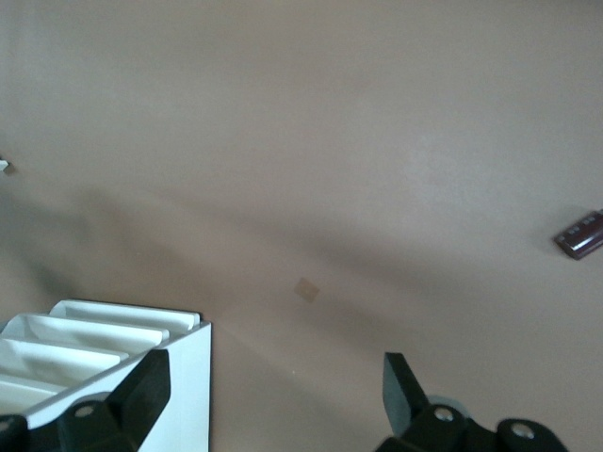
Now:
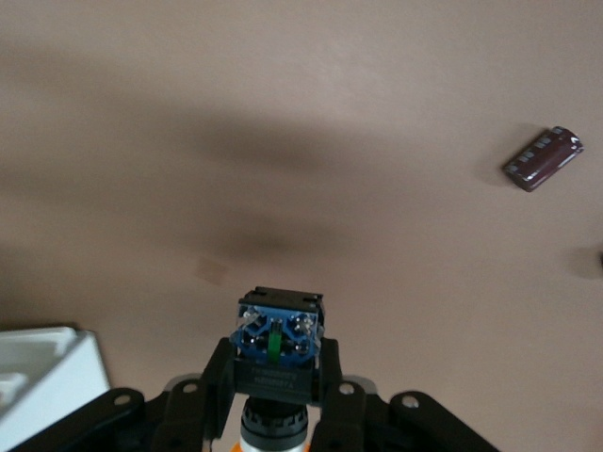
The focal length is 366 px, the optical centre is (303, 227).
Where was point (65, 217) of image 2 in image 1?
[217, 233]
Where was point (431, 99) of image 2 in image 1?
[492, 180]
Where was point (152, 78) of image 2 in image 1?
[295, 149]
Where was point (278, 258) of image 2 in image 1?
[359, 288]
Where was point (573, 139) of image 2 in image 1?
out of view
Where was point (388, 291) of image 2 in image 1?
[448, 333]
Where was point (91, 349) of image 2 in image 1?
[207, 335]
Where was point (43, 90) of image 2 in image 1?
[228, 151]
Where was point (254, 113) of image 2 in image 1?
[359, 178]
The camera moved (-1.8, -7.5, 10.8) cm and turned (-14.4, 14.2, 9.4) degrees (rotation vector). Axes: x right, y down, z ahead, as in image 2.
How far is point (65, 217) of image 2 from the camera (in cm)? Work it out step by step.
Match in image 1: (217, 233)
Lens distortion: small
With the camera's turn undone = (217, 233) rotated by (14.4, -14.2, -9.4) degrees = (104, 159)
Parallax in y = 159 − 217 = -58 px
Pixels from centre = 159 − 227 = -68 px
Depth = (focal length × move down − pixels from centre × move ahead) ÷ parallax = (366 × (-7.5) − (-68) × 10.8) ÷ (-58) = (-2745 − (-734.4)) ÷ (-58) = -2010.6 ÷ (-58) = 34.7 cm
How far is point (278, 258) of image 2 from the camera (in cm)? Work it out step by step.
Match in image 1: (359, 288)
Lens distortion: small
With the camera's turn undone = (359, 288) rotated by (14.4, -14.2, -9.4) degrees = (269, 193)
Parallax in y = 193 − 258 = -65 px
Pixels from centre = 193 − 227 = -34 px
Depth = (focal length × move down − pixels from centre × move ahead) ÷ parallax = (366 × (-7.5) − (-34) × 10.8) ÷ (-65) = (-2745 − (-367.2)) ÷ (-65) = -2377.8 ÷ (-65) = 36.6 cm
